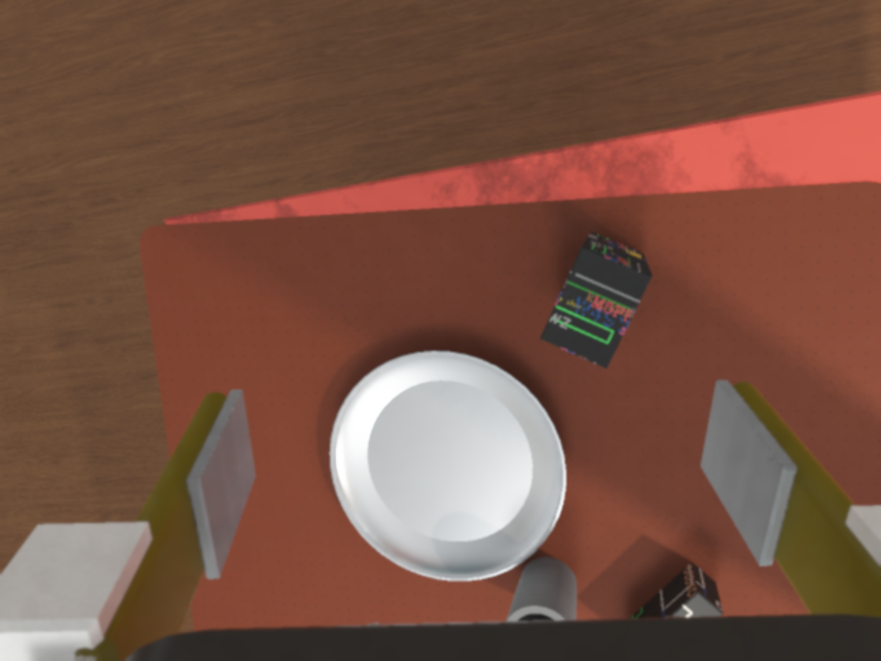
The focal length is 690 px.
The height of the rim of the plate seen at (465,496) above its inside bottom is 1.1 centimetres.
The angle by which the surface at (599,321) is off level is 0 degrees.
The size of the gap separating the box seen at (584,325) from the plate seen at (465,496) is 5.0 centimetres.
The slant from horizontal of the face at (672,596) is 90 degrees.
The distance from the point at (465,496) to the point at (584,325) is 18.6 centimetres.
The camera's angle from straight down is 18 degrees.
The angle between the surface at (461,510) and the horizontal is 0 degrees.
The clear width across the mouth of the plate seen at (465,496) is 14.9 centimetres.
